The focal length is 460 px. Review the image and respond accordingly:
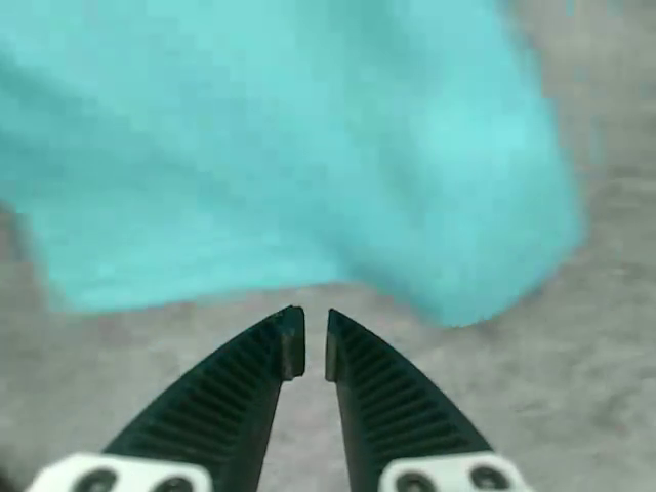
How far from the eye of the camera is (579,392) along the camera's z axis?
0.175 meters

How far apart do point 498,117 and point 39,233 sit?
0.478 ft

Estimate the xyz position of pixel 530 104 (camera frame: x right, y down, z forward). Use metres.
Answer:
(0.050, -0.037, 0.121)

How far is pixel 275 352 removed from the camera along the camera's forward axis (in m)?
0.114

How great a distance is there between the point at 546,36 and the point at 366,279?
0.085m

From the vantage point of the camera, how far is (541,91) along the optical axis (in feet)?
0.392

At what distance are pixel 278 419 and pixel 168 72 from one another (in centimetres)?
13.9

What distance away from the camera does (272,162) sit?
134 mm

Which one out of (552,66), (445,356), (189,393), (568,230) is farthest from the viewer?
(445,356)

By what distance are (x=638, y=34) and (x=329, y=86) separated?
0.076 meters

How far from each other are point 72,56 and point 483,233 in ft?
0.408

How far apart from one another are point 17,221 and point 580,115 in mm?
171

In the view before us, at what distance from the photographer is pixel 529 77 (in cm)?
11.8

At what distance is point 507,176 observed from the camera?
0.132 metres

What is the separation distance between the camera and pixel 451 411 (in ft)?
0.306

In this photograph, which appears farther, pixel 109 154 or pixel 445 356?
pixel 445 356

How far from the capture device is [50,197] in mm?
144

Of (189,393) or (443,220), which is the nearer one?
(189,393)

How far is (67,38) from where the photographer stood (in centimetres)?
11.9

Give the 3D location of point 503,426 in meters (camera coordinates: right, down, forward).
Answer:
(0.067, 0.073, 0.188)

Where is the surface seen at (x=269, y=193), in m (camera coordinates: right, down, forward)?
(-0.021, -0.016, 0.139)

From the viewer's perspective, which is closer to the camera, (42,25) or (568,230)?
(42,25)

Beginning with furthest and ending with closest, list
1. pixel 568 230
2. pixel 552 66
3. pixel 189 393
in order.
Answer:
pixel 568 230 > pixel 552 66 > pixel 189 393
